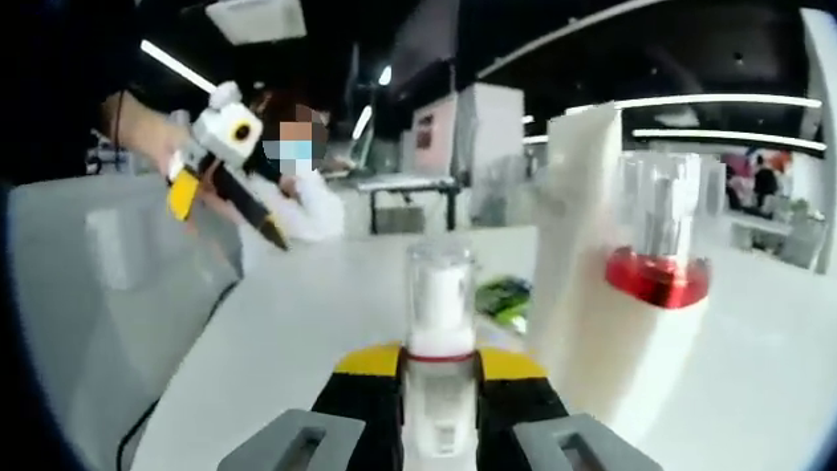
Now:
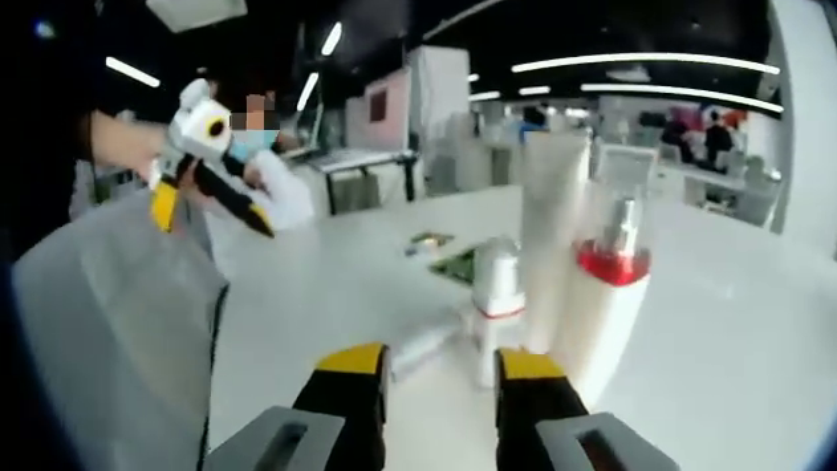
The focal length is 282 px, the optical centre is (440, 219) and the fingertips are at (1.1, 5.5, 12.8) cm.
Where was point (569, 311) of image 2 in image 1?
[597, 343]
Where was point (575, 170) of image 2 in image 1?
[600, 153]
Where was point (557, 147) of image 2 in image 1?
[578, 126]
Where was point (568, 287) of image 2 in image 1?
[596, 310]
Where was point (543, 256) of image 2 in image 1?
[563, 271]
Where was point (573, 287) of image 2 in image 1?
[603, 310]
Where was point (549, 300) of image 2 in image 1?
[572, 329]
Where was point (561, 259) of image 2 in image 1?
[587, 273]
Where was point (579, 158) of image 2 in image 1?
[605, 136]
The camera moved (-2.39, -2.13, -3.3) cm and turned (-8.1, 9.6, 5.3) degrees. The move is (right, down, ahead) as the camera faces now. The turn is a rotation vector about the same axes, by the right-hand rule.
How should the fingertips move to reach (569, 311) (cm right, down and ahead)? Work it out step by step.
Same point in image 1: (597, 343)
Lens distortion: too large to triangulate
Estimated depth: about 14.3 cm
Right of the camera: about 7.4 cm
Down from the camera: about 5.3 cm
From the fingertips = (right, down, depth) - fingertips = (7.4, 5.3, 14.3) - (1.1, 5.5, 12.8) = (6.3, -0.2, 1.5) cm
Is that point where the fingertips would close? no
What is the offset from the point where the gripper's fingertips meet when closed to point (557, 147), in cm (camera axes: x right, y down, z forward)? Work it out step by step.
Same point in image 1: (578, 126)
Lens distortion: too large to triangulate
Estimated depth: about 15.0 cm
Right of the camera: about 6.8 cm
Down from the camera: about -4.1 cm
From the fingertips = (right, down, depth) - fingertips = (6.8, -4.1, 15.0) - (1.1, 5.5, 12.8) = (5.7, -9.6, 2.2) cm
Is that point where the fingertips would close? no
